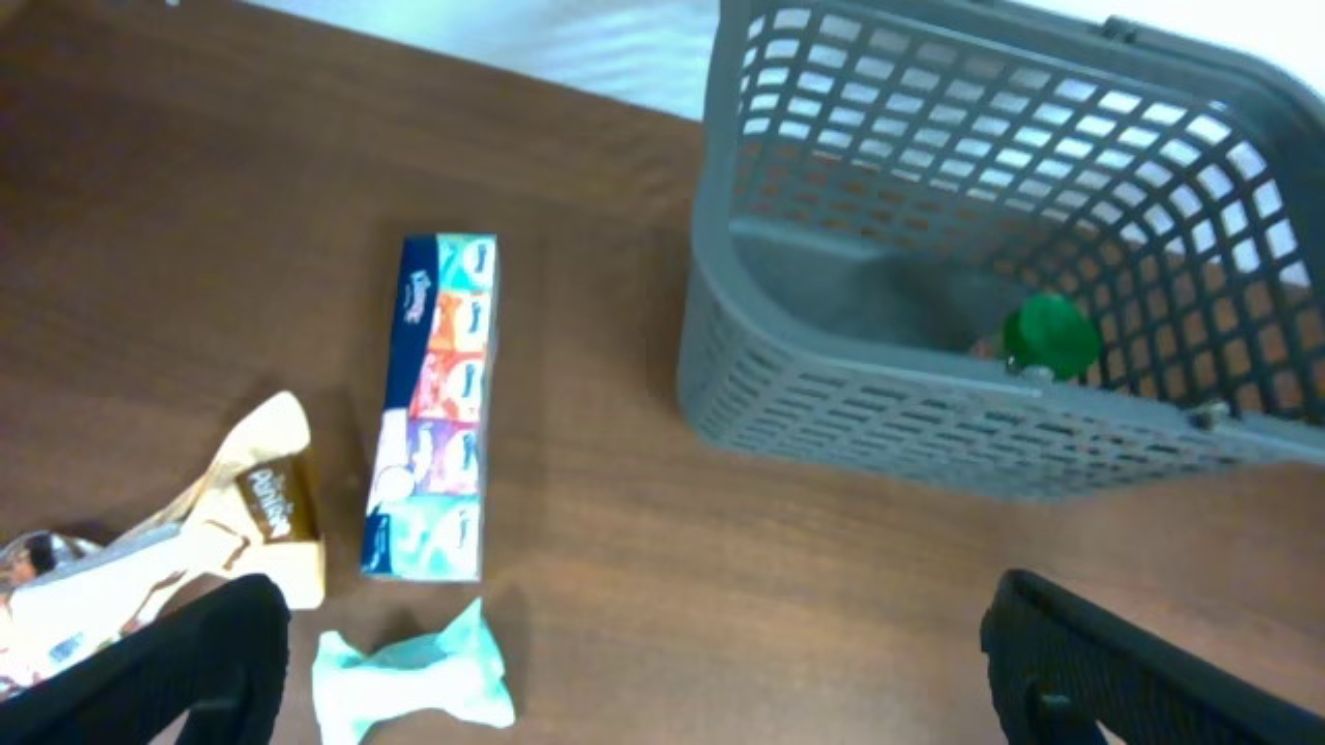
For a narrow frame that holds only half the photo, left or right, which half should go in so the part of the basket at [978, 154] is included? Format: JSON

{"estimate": "right"}

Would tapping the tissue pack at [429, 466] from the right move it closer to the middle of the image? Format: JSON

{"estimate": "no"}

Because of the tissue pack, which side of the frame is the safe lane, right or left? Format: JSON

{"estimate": "right"}

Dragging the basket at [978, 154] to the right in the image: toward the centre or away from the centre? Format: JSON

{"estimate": "away from the centre"}

